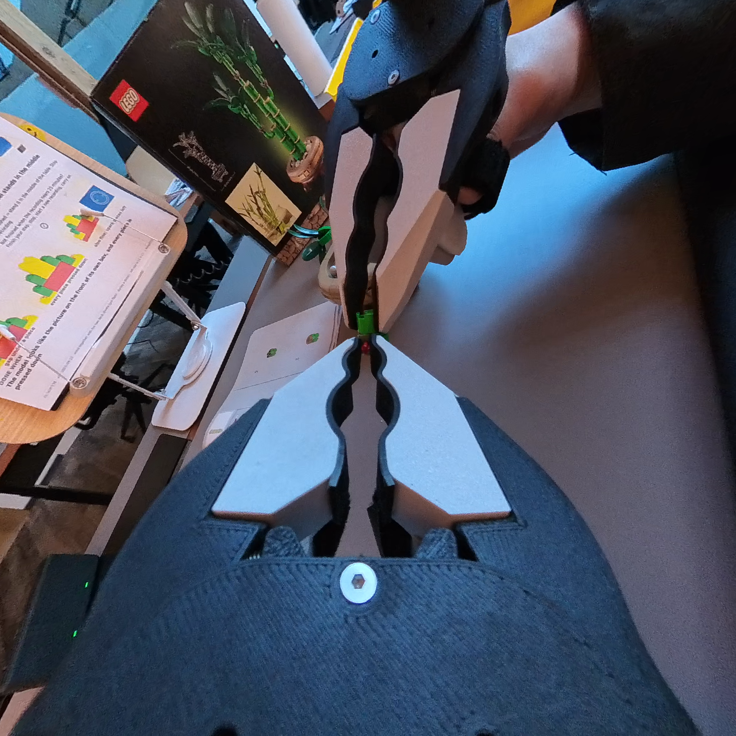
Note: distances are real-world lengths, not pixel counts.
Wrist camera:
Measured point to point, point [20, 52] and point [101, 375] are 3260 millimetres apart.
From the lens, point [22, 582] is about 2490 millimetres away.
The range from the camera to point [204, 301] is 2003 millimetres.
